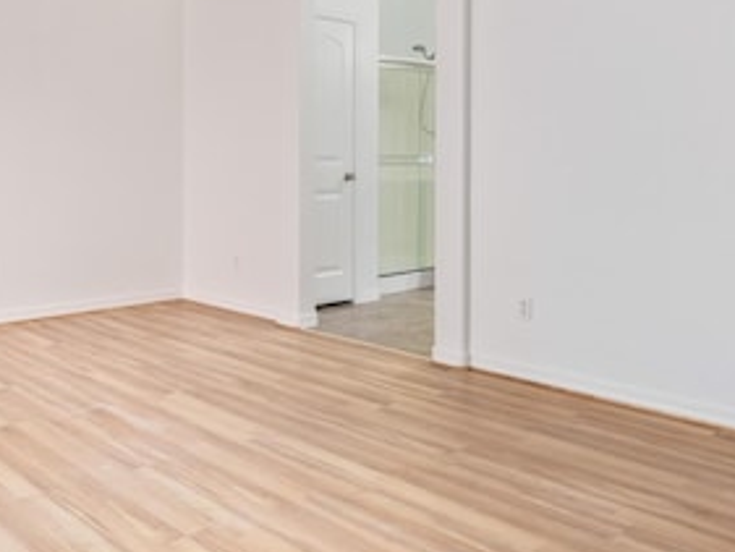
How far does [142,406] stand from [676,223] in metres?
2.50

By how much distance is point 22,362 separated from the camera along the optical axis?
408cm

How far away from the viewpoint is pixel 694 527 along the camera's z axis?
105 inches

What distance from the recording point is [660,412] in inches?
147

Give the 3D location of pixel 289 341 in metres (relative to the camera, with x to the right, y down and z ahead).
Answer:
(-0.51, 0.39, 4.83)

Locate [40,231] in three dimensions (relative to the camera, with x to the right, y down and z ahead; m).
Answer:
(-2.32, -0.31, 5.14)

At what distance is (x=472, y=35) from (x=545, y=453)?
7.10 ft

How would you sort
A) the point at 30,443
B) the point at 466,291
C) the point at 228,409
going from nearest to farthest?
the point at 30,443, the point at 228,409, the point at 466,291

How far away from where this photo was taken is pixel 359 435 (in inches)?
129

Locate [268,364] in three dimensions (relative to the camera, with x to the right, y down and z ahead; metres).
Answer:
(-0.57, 0.47, 4.27)

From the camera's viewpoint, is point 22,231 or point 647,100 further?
point 22,231

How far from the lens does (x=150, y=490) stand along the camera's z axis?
8.70ft

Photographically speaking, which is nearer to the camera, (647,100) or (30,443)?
(30,443)

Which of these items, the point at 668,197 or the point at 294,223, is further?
the point at 294,223

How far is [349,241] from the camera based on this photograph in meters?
6.04

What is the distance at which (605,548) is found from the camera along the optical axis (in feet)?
8.16

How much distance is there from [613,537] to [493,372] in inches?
67.6

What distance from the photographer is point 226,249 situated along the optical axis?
572 cm

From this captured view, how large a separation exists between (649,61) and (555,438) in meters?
1.70

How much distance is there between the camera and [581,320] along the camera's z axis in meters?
3.94

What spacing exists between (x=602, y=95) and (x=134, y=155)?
11.3 feet

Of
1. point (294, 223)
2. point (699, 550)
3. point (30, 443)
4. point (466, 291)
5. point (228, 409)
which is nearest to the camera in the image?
point (699, 550)

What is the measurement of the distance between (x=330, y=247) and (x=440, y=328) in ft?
5.56
